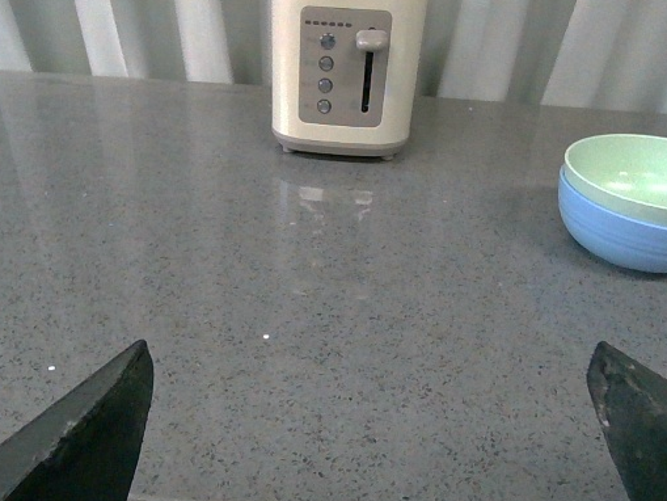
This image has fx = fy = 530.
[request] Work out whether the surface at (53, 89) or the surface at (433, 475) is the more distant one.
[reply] The surface at (53, 89).
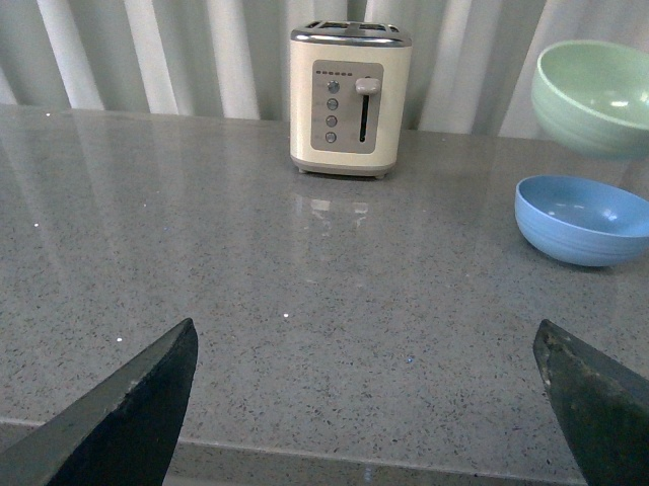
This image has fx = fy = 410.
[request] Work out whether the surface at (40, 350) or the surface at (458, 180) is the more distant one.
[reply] The surface at (458, 180).
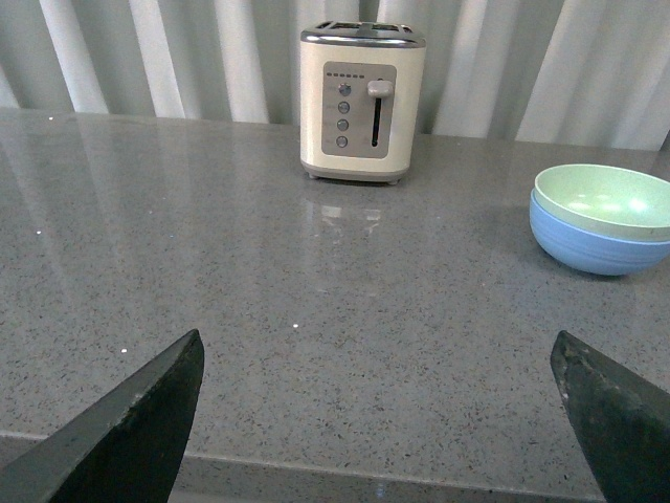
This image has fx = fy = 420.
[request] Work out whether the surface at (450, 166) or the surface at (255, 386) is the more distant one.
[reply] The surface at (450, 166).
